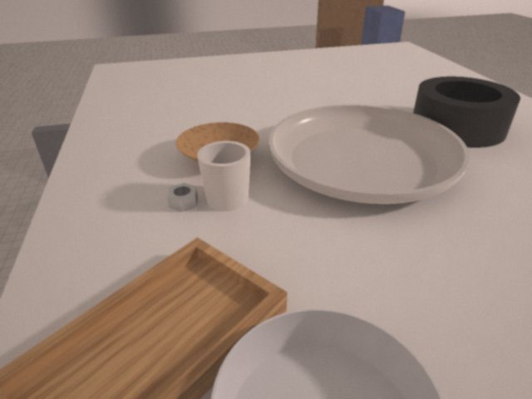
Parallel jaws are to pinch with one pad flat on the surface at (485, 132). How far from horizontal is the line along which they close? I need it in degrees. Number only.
0
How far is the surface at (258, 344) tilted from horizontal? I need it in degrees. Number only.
81
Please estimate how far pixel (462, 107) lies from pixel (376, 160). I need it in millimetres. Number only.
115
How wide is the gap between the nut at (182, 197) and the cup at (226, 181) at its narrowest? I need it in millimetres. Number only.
8
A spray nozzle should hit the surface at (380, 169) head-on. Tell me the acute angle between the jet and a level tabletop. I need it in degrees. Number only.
90
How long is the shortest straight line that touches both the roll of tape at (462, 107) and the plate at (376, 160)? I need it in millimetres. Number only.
6
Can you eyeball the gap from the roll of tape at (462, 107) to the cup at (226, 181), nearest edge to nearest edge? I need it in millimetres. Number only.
245
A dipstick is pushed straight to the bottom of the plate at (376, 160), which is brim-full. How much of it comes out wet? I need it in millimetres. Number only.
22
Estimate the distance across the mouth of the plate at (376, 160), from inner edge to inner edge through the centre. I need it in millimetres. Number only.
198
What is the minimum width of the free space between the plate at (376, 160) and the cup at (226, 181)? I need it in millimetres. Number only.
34
